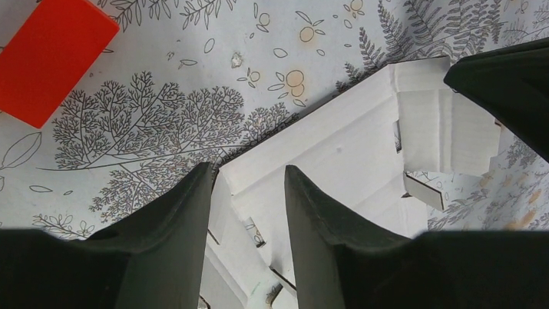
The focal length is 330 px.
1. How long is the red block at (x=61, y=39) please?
Estimated 5.0 centimeters.
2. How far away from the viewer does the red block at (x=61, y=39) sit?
Its depth is about 11.7 centimeters.
